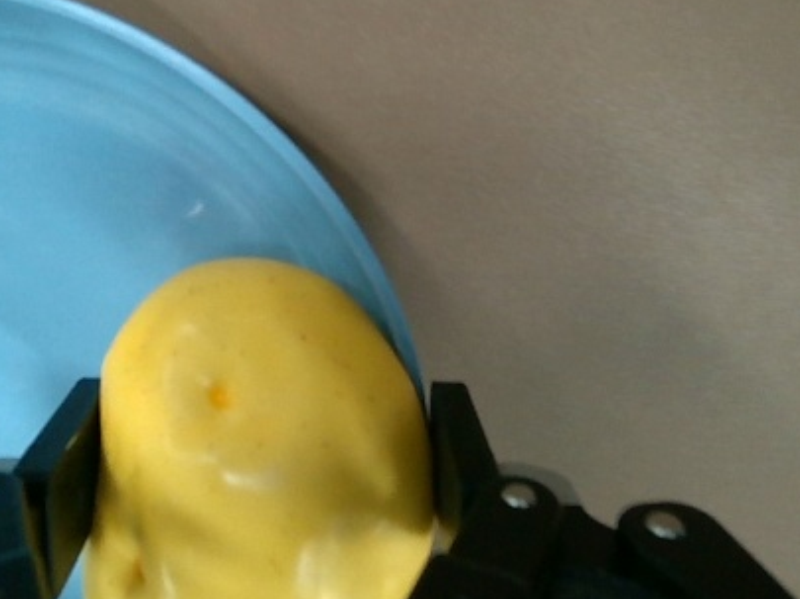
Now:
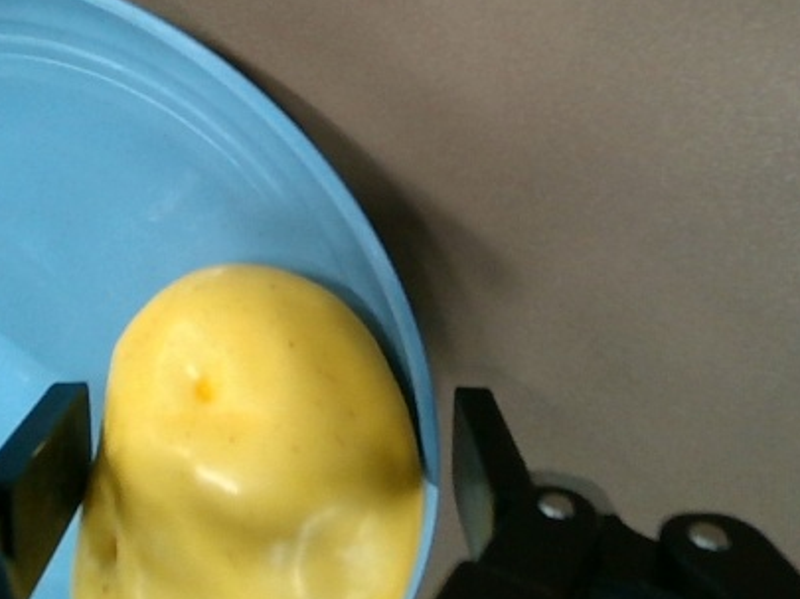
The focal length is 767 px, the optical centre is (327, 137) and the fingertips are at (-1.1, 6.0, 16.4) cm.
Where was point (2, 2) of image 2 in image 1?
out of view
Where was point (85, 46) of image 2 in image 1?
[79, 62]
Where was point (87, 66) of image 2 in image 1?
[83, 80]
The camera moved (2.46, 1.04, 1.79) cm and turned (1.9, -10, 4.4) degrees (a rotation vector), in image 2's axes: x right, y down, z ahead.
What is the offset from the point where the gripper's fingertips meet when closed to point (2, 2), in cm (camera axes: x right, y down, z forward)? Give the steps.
In image 1: out of view, so can't triangulate
Estimated depth ≈ 15.3 cm
Right of the camera = (x - centre x) * depth / focal length = (2 - 327) * 15.3 / 767 = -6.5 cm
Down from the camera = (y - centre y) * depth / focal length = (2 - 137) * 15.3 / 767 = -2.7 cm
Offset = (right, down, depth) - fingertips = (-6.5, -2.7, 15.3) - (-1.1, 6.0, 16.4) = (-5.4, -8.7, -1.1) cm
Between the fingers? no
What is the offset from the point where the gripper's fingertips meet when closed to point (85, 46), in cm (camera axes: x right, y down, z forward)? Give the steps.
In image 1: (79, 62)
Lens distortion: small
Without the rotation = (79, 62) rotated by (-1.9, 10, -4.4) degrees = (217, 104)
Shift in x = 217 - 85 = 132 px
Pixels from centre = 217 - 327 = -110 px
Depth = (focal length * move right - pixels from centre * move ahead) / shift = (767 * 2.46 - (-110) * 1.79) / 132 = (1886.82 - (-196.9)) / 132 = 2083.72 / 132 = 15.8 cm
Right of the camera = (x - centre x) * depth / focal length = (85 - 327) * 15.8 / 767 = -5.0 cm
Down from the camera = (y - centre y) * depth / focal length = (46 - 137) * 15.8 / 767 = -1.9 cm
Offset = (right, down, depth) - fingertips = (-5.0, -1.9, 15.8) - (-1.1, 6.0, 16.4) = (-3.9, -7.9, -0.6) cm
Between the fingers? no
